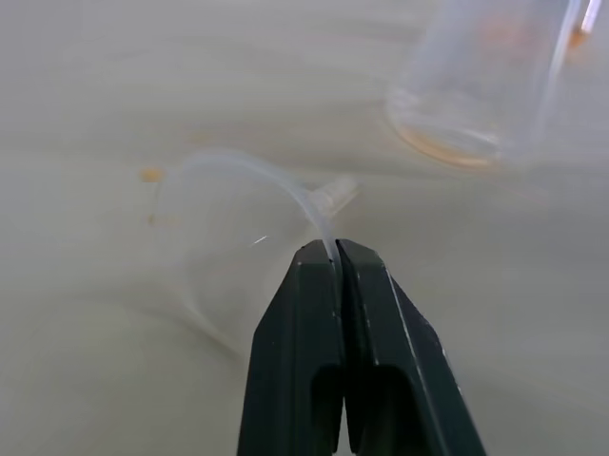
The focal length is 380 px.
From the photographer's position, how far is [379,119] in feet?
0.671

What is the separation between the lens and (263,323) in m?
0.067

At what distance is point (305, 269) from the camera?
0.074 m

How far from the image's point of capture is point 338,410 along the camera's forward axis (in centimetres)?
6.3

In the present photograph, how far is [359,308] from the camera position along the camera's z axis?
0.066 metres

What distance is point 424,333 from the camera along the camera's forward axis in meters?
0.064
